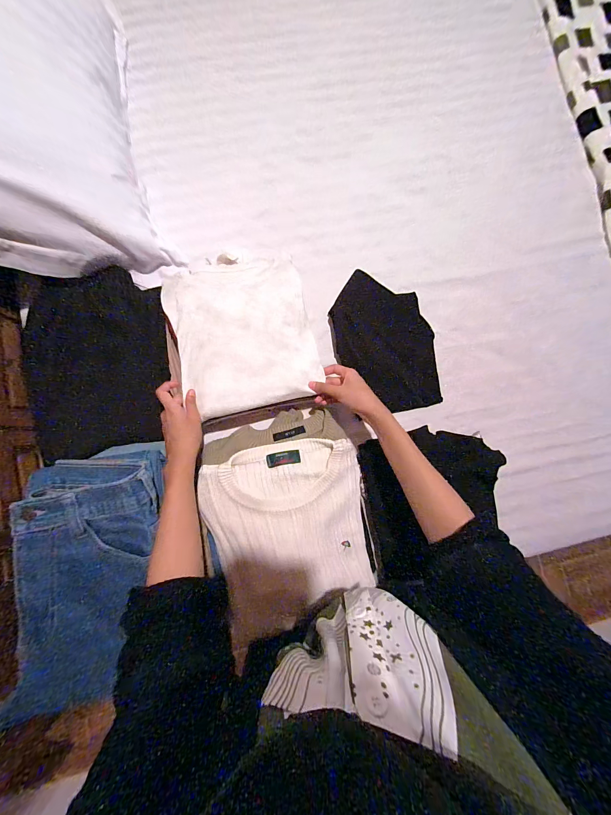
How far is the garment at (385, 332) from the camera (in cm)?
56.1
